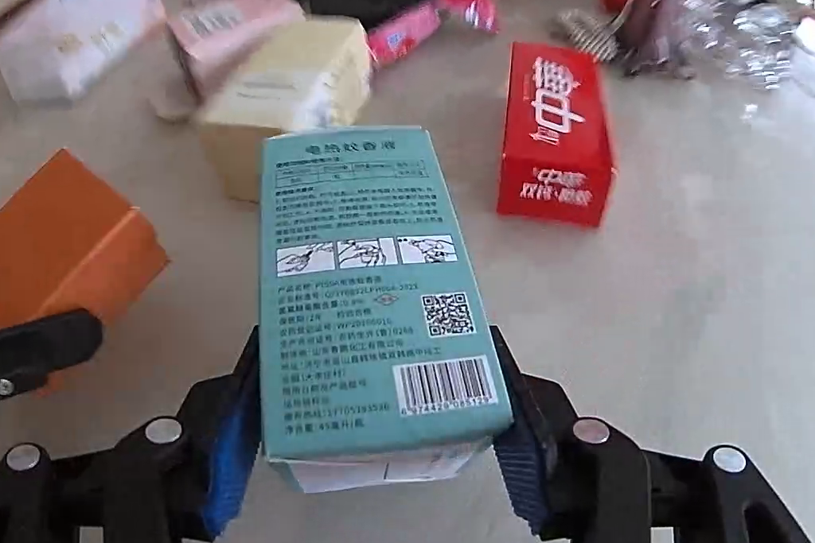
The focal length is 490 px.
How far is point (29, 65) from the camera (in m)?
0.29
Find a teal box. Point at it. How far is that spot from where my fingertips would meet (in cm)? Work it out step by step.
Where the fingertips would meet: pixel (380, 348), depth ≈ 12.9 cm
Teal box: pixel (370, 280), depth ≈ 9.1 cm
Forward = object depth − fingertip depth = 9.1 − 12.9 = -3.8 cm
Right of the fingertips ≈ -0.2 cm
Down from the fingertips ≈ -2.4 cm
Total distance = √(forward² + right² + down²) = √((-3.8)² + (-0.2)² + (-2.4)²) = 4.5 cm
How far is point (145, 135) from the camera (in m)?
0.26
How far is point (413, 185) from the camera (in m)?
0.11
